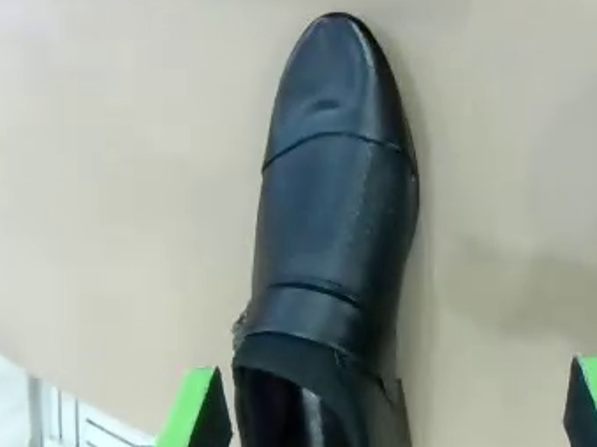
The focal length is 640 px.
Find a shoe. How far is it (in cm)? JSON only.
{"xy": [319, 393], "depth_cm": 25.2}
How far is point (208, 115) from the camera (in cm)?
37.7
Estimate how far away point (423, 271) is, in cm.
33.6
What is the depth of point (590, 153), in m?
0.301
